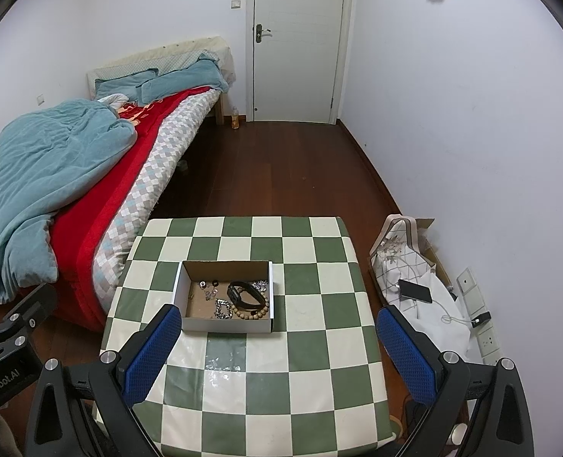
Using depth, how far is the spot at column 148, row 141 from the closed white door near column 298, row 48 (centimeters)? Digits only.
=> 169.8
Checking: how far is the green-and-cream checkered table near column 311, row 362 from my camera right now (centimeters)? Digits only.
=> 37.7
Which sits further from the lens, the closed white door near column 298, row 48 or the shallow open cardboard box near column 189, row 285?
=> closed white door
